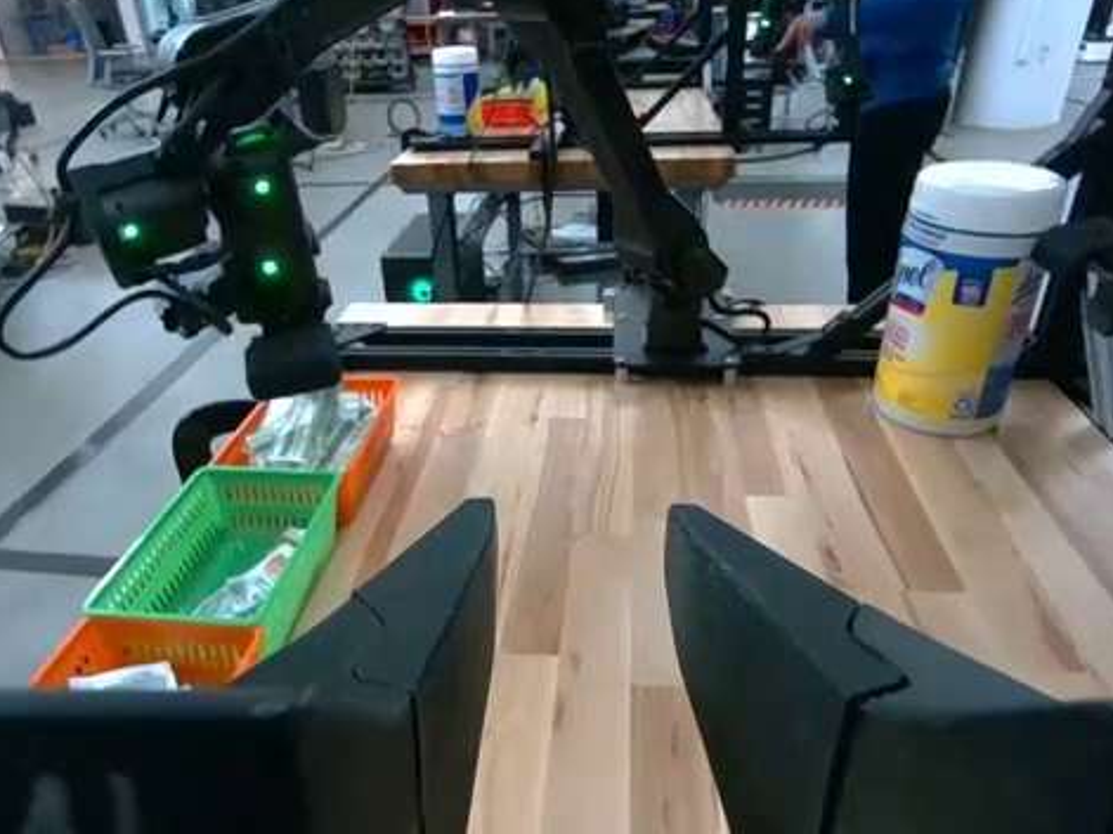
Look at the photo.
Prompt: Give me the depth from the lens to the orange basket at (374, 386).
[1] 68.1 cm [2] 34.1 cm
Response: [1] 68.1 cm

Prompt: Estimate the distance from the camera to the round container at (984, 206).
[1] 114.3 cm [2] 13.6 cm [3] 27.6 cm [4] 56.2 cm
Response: [4] 56.2 cm

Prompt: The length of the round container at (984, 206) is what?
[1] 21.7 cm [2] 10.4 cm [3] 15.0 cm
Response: [1] 21.7 cm

